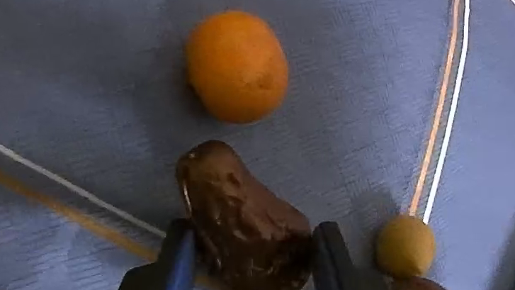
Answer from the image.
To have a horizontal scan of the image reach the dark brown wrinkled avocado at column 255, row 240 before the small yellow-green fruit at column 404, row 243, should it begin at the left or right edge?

Left

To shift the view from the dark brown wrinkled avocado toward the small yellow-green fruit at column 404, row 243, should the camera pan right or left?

Right

